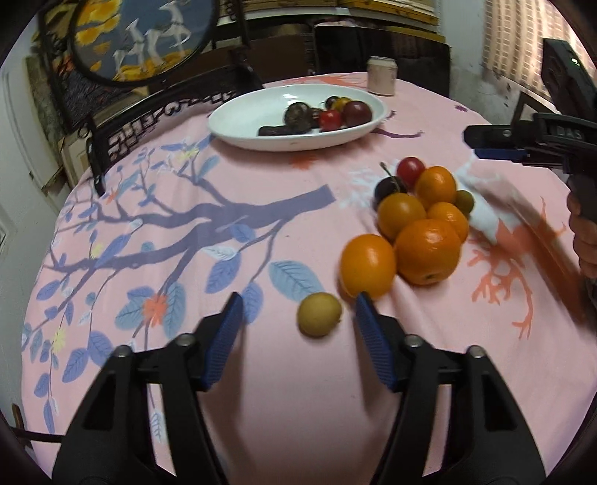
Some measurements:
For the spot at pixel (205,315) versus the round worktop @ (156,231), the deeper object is the round worktop @ (156,231).
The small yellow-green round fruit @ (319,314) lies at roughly 11.6 cm from the camera.
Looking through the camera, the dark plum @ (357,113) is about 24.2 cm away.
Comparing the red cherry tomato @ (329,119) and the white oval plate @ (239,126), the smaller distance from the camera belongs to the red cherry tomato.
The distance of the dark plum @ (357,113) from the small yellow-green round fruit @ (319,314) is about 23.5 cm.
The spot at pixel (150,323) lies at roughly 13.3 cm from the camera.
